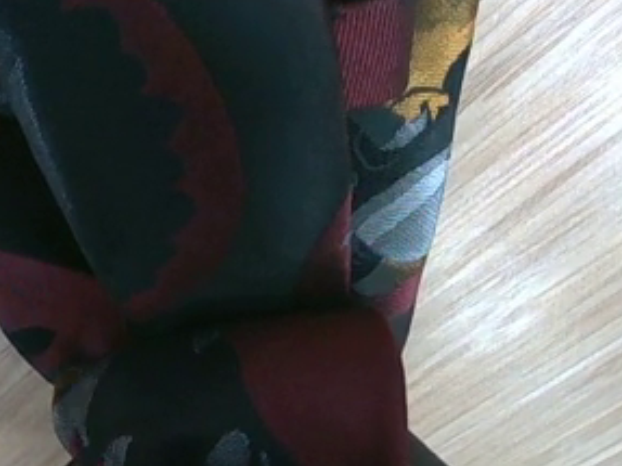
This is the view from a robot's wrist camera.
**Tell me the distance from the camera to the spot at column 256, row 425. Reply in plain English.**
About 10 centimeters.

**Range to the spot at column 66, row 228? Reply in plain English.**
The camera is 10 centimeters from the spot at column 66, row 228.

**Next, the distance between the spot at column 369, row 154 and the spot at column 367, row 280. Reply in plain English.**
That's roughly 2 centimeters.

